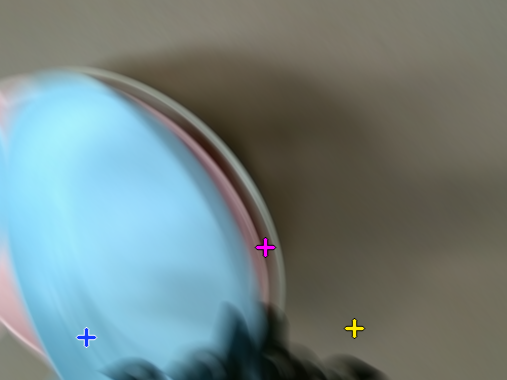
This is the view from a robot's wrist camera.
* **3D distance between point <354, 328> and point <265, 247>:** 3.5in
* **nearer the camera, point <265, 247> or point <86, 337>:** Point <265, 247>
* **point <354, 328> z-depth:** 9.4in
